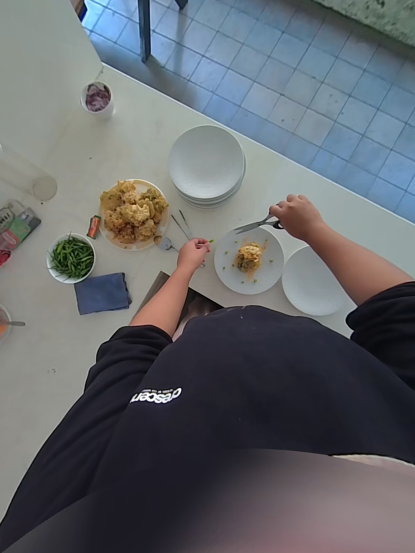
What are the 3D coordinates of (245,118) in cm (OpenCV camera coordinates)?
(26.8, -111.3, 152.5)

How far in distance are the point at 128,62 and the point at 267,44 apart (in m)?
1.07

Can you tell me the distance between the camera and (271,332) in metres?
0.29

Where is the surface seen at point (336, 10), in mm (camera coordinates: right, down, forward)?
(1003, -2068, 1680)

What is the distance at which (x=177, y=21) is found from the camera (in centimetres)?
170.6

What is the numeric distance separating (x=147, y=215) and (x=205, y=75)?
167.0 cm

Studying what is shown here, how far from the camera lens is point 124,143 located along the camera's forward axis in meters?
0.73

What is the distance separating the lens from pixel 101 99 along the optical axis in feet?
2.35

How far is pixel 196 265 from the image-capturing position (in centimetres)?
55.2

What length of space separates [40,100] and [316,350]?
38.23 inches

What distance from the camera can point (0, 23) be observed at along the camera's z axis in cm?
53.3

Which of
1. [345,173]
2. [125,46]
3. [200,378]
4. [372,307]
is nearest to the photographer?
[200,378]

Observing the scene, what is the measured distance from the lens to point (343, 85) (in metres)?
1.60

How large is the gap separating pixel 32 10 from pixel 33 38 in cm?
5.3

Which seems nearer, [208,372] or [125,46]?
[208,372]

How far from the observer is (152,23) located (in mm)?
1698

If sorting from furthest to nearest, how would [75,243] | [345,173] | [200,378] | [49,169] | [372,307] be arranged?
[345,173] → [49,169] → [75,243] → [372,307] → [200,378]

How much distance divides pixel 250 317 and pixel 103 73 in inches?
37.60

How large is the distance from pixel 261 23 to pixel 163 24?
0.76 meters

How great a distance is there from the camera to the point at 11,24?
1.790 feet

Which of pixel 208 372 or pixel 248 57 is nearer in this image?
pixel 208 372

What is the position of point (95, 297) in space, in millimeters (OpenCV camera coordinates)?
(-341, 64, 660)

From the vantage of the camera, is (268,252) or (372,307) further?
(268,252)
